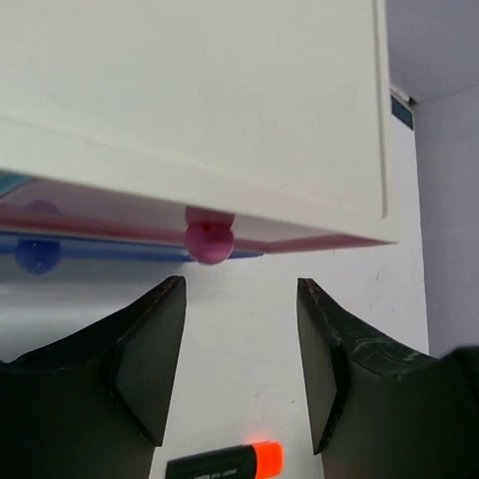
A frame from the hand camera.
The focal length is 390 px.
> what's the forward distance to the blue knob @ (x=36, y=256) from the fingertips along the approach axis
The blue knob @ (x=36, y=256): 1.1 in.
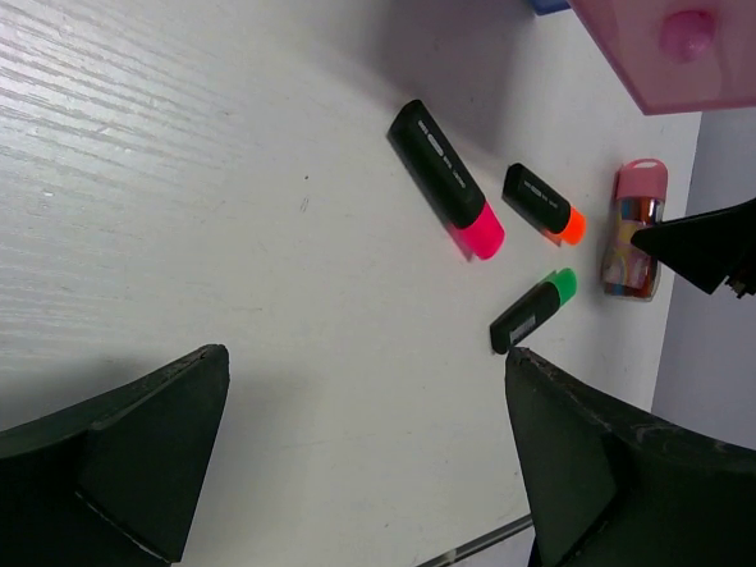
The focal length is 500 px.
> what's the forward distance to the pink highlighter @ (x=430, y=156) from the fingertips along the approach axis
The pink highlighter @ (x=430, y=156): 5.4 in.
